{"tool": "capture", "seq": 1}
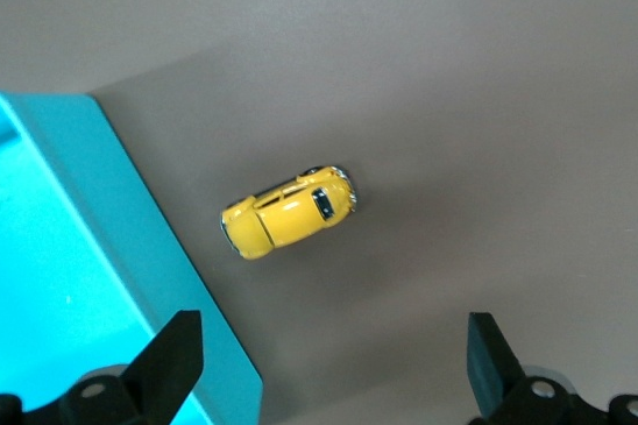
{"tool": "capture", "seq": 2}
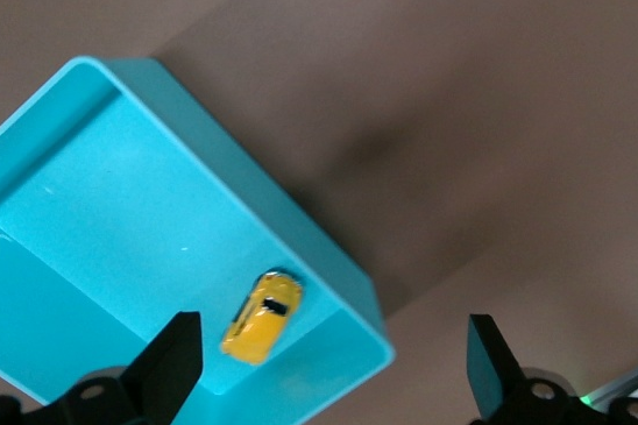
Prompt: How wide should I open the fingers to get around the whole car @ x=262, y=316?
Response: From the image, the width of the whole car @ x=262, y=316 is estimated at 4.4 centimetres.

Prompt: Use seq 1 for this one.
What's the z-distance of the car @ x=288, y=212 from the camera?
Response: The car @ x=288, y=212 has a depth from the camera of 34.2 centimetres.

